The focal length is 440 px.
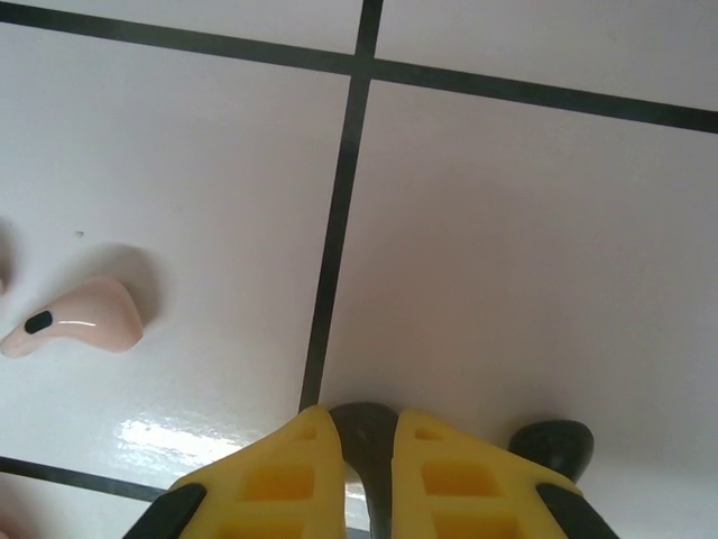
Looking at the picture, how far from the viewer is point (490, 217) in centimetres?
8.9

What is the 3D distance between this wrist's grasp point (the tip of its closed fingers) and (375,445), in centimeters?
0.2

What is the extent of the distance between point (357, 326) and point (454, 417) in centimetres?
2.9

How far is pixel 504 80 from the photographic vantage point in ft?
0.28

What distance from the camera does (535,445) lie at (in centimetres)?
8.7

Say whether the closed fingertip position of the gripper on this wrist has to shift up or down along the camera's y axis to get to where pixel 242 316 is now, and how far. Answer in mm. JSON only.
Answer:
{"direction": "up", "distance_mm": 25}

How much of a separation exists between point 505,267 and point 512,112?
0.03 meters

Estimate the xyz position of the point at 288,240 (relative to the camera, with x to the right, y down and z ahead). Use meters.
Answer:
(-0.014, -0.007, 0.092)

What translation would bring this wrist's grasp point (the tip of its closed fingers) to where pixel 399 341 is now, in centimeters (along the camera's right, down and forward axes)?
(0.7, -2.0, 0.0)

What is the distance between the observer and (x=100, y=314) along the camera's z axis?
8.8 centimetres

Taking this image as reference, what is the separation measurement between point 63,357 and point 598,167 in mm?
121

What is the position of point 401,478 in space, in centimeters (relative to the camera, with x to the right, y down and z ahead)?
(0.6, 3.0, 6.5)

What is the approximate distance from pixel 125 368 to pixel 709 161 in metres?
0.13

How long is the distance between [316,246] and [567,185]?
0.05 meters

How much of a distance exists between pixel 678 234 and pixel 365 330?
6.5 cm

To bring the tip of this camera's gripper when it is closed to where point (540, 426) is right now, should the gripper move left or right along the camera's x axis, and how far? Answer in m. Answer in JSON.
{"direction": "right", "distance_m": 0.034}

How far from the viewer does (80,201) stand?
3.70 inches

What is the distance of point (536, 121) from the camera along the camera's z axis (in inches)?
3.38

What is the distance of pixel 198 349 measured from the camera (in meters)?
0.10

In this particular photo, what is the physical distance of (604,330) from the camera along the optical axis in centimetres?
9.0

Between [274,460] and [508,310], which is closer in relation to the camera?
[274,460]

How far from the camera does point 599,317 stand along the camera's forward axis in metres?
0.09

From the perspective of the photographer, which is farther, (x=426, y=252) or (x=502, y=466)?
(x=426, y=252)

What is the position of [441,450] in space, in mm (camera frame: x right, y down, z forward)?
(14, 29, 73)
